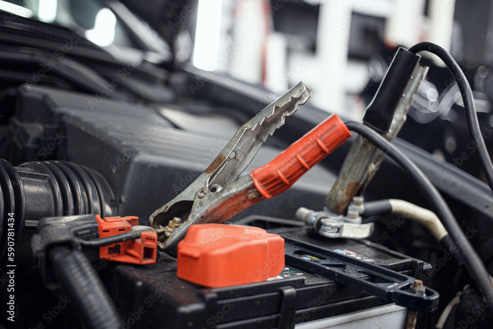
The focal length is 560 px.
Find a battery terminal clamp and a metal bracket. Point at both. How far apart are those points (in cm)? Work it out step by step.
Battery terminal clamp: pixel (260, 181), depth ≈ 39.7 cm
Metal bracket: pixel (359, 275), depth ≈ 43.3 cm
Gap in the image plane ≈ 10.7 cm
Depth gap = 43.3 - 39.7 = 3.6 cm
Total distance = sqrt(gap in the image plane^2 + depth gap^2) = sqrt(10.7^2 + 3.6^2) = 11.3 cm
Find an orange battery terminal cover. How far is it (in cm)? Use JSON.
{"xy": [228, 255], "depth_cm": 36.4}
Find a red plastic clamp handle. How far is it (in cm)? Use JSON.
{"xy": [300, 157], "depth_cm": 40.0}
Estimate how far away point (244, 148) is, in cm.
42.9
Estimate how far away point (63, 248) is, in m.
0.358
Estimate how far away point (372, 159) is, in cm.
51.2
